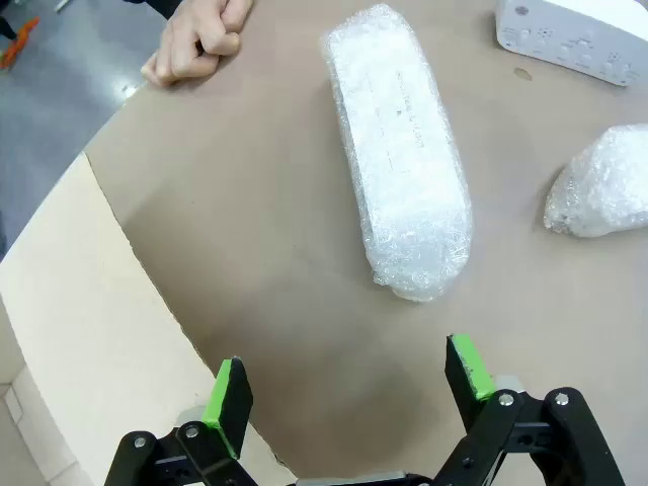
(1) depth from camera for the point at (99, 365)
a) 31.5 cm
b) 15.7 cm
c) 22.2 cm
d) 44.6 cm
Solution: b
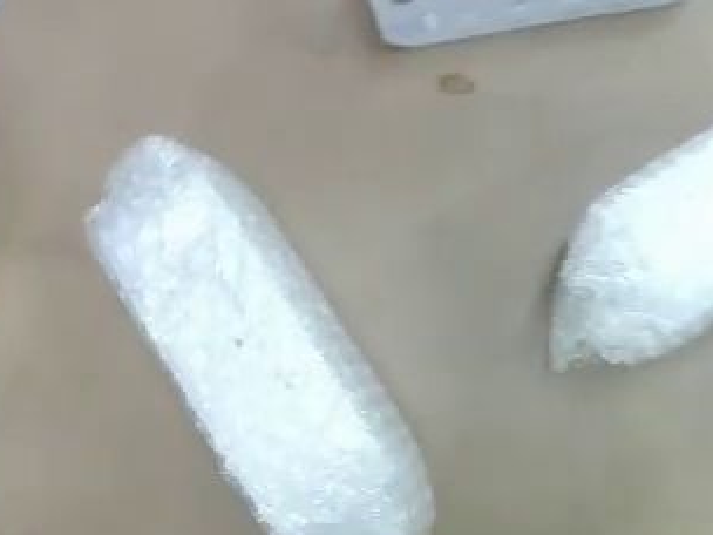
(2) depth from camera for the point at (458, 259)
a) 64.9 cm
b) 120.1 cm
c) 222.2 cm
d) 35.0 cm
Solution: d
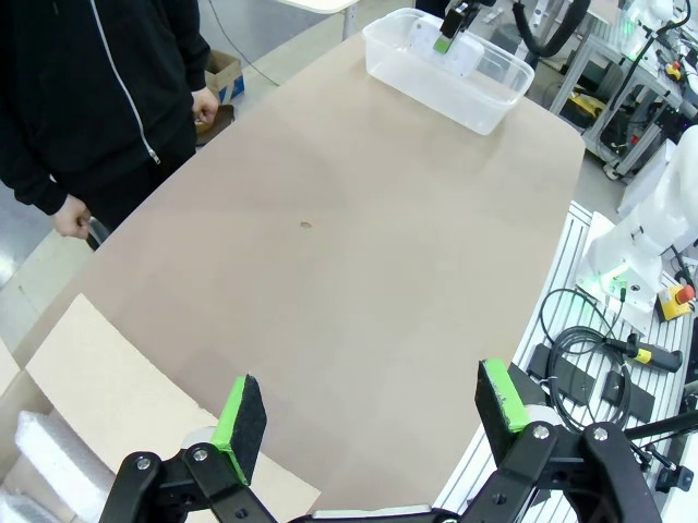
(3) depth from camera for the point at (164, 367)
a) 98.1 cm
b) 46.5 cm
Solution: b
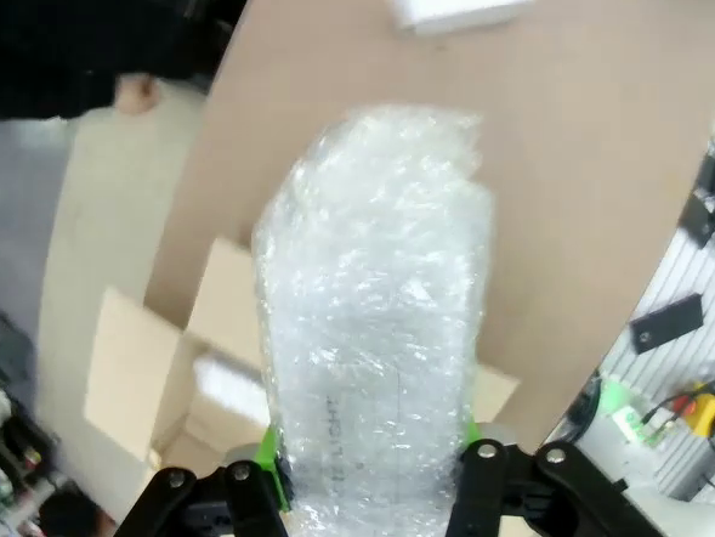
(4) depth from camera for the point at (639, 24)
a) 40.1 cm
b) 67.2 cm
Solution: a
